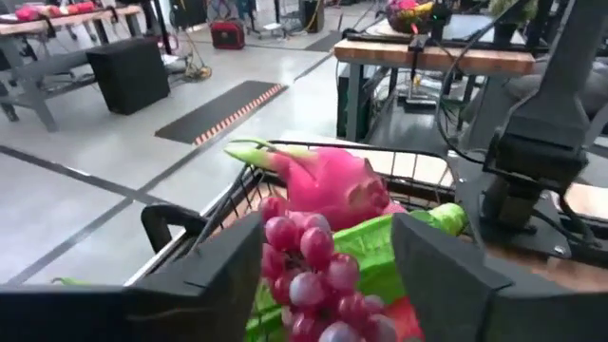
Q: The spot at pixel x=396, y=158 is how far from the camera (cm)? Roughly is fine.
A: 55 cm
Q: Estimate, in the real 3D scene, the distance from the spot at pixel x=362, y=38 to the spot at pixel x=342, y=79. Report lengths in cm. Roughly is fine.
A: 43 cm
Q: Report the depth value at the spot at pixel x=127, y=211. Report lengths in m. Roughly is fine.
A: 1.74 m
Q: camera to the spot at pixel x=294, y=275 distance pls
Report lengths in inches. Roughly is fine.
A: 7 in
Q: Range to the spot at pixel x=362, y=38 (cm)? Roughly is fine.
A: 146 cm
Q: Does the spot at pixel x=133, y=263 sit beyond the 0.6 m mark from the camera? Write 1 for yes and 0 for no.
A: 1
